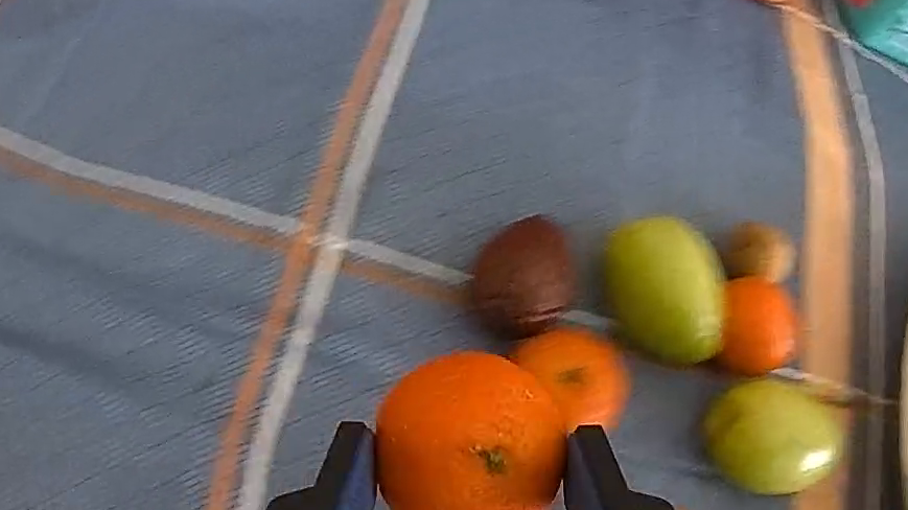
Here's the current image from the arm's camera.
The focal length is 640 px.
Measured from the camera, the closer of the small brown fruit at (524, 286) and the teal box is the small brown fruit.
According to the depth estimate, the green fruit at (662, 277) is 20.1 centimeters from the camera.
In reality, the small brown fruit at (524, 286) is 3.3 centimeters wide.
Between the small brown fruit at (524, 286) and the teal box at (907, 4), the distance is 31.2 centimeters.
